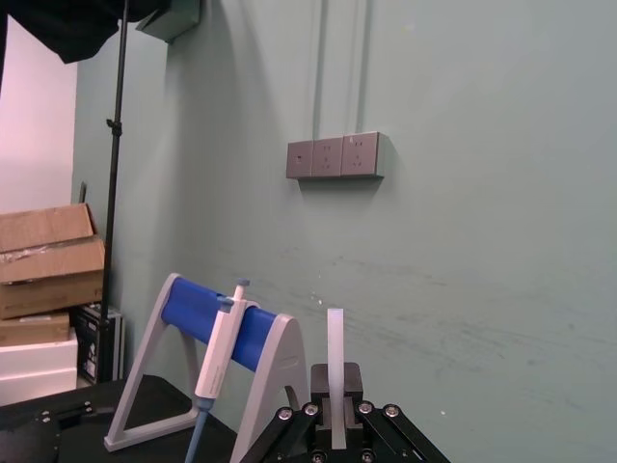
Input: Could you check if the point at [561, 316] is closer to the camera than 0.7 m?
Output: yes
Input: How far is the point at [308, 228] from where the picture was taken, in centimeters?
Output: 91.3 cm
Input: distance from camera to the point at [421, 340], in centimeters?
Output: 71.0 cm
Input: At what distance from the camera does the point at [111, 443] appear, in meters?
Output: 0.575 m
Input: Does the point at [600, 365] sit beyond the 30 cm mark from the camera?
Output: yes
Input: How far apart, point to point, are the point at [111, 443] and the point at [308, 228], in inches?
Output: 22.1 in
